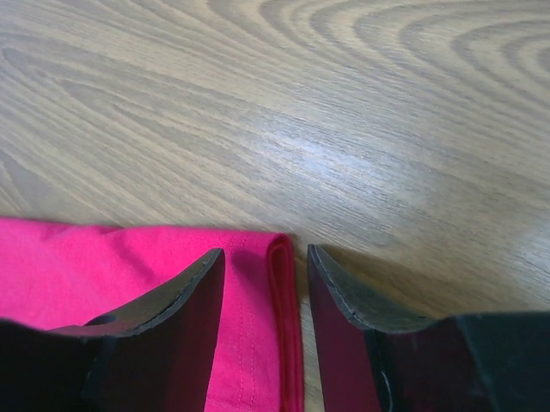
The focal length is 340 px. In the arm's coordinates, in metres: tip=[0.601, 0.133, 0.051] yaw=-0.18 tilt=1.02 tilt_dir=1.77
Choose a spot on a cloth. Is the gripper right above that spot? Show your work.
Cloth: pixel (67, 274)
Where the gripper would land: (269, 251)
Gap right in the picture ≈ -0.182 m
Gap up in the picture ≈ -0.024 m
Picture right, in the arm's axes = (cos(yaw), sin(yaw)) = (cos(-0.18), sin(-0.18)) = (0.984, -0.179)
Picture up, in the arm's axes = (-sin(yaw), cos(yaw)) = (0.179, 0.984)
Move = gap right × picture right + gap up × picture up = -0.182 × (0.984, -0.179) + (-0.024) × (0.179, 0.984) = (-0.183, 0.009) m
Target = tip + move = (0.601, 0.133) + (-0.183, 0.009) = (0.418, 0.142) m
Length of the move = √((-0.183)² + 0.009²) = 0.183 m
Lined up (within 0.02 m)? 0.183 ≥ 0.02, so no
